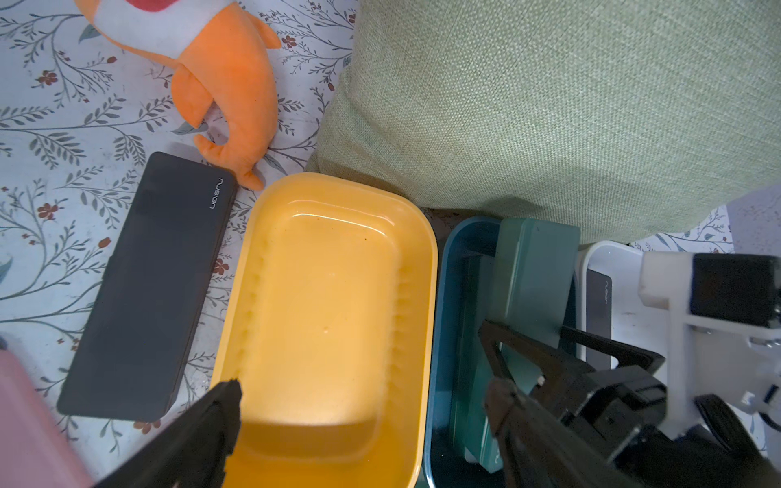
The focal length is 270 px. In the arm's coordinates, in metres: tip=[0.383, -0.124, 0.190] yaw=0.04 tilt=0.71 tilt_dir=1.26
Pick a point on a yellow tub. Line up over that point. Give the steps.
Yellow tub: at (326, 339)
Spot straight below the gripper: (319, 334)
Gap right in the image ~ 0.007 m
Gap up in the image ~ -0.004 m
Image right, in the arm's axes = (cos(yaw), sin(yaw)) = (cos(0.04), sin(0.04)) = (0.999, 0.040)
Image up, in the arm's axes = (-sin(yaw), cos(yaw)) = (-0.040, 0.999)
Move = gap right * image right + gap up * image up = 0.007 * (0.999, 0.040) + (-0.004) * (-0.040, 0.999) = (0.007, -0.004) m
Goal = tip + move = (0.383, -0.124) + (0.007, -0.004) = (0.390, -0.128) m
Length of the move = sqrt(0.007**2 + (-0.004)**2) = 0.008 m
Already lined up (within 0.02 m)? 0.008 < 0.02, so yes
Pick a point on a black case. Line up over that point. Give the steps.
Black case: at (128, 363)
Spot straight below the gripper: (319, 334)
Gap right in the image ~ -0.147 m
Gap up in the image ~ -0.013 m
Image right, in the arm's axes = (cos(yaw), sin(yaw)) = (cos(0.04), sin(0.04)) = (0.999, 0.040)
Image up, in the arm's axes = (-sin(yaw), cos(yaw)) = (-0.040, 0.999)
Move = gap right * image right + gap up * image up = -0.147 * (0.999, 0.040) + (-0.013) * (-0.040, 0.999) = (-0.146, -0.019) m
Goal = tip + move = (0.383, -0.124) + (-0.146, -0.019) = (0.237, -0.143) m
Length of the move = sqrt((-0.146)**2 + (-0.019)**2) = 0.147 m
Already lined up (within 0.02 m)? 0.147 >= 0.02, so no
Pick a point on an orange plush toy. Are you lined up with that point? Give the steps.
Orange plush toy: at (204, 38)
Spot straight below the gripper: (319, 334)
Gap right in the image ~ -0.102 m
Gap up in the image ~ 0.222 m
Image right, in the arm's axes = (cos(yaw), sin(yaw)) = (cos(0.04), sin(0.04)) = (0.999, 0.040)
Image up, in the arm's axes = (-sin(yaw), cos(yaw)) = (-0.040, 0.999)
Move = gap right * image right + gap up * image up = -0.102 * (0.999, 0.040) + 0.222 * (-0.040, 0.999) = (-0.111, 0.218) m
Goal = tip + move = (0.383, -0.124) + (-0.111, 0.218) = (0.272, 0.094) m
Length of the move = sqrt((-0.111)**2 + 0.218**2) = 0.245 m
Lined up (within 0.02 m)? 0.245 >= 0.02, so no
